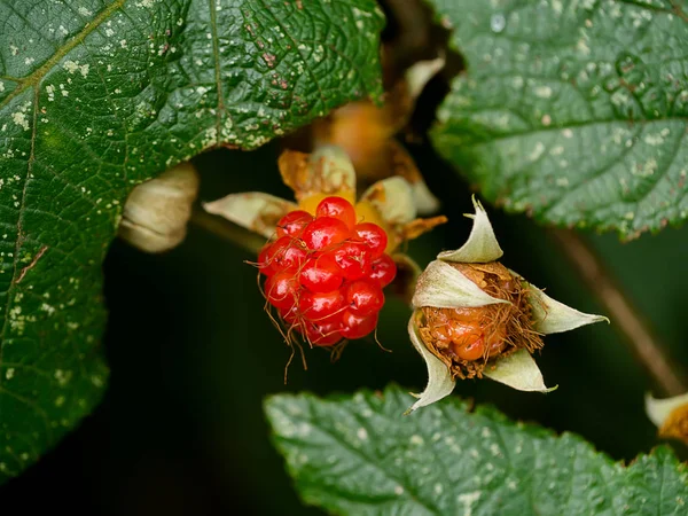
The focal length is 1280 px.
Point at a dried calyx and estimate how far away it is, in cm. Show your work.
Position in the image: (482, 318)
Opposite edges: (475, 201), (511, 387)
Apparent span = √((511 − 475)² + (387 − 201)²) = 189 px
Real span ≈ 1.8 cm
Depth = focal length × real span ÷ apparent span = 1280 × 1.8 ÷ 189 = 12.2 cm
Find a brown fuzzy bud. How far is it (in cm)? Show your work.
Position in the image: (159, 210)
Opposite edges: (133, 245), (193, 165)
Apparent span = √((193 − 133)² + (245 − 165)²) = 100 px
Real span ≈ 1.1 cm
Depth = focal length × real span ÷ apparent span = 1280 × 1.1 ÷ 100 = 14.1 cm
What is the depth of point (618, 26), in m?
0.14
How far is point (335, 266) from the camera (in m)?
0.12
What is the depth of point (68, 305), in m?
0.14
